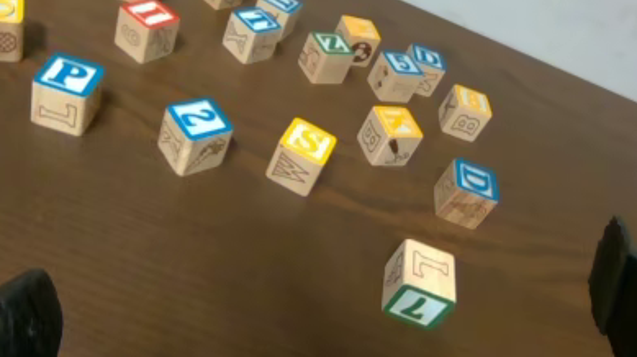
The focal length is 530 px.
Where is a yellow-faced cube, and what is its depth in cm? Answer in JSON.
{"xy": [307, 144], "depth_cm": 31.9}
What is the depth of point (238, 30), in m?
0.400
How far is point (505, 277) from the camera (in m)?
0.338
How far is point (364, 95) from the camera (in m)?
0.437
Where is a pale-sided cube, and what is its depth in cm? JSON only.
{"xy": [197, 128], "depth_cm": 29.7}
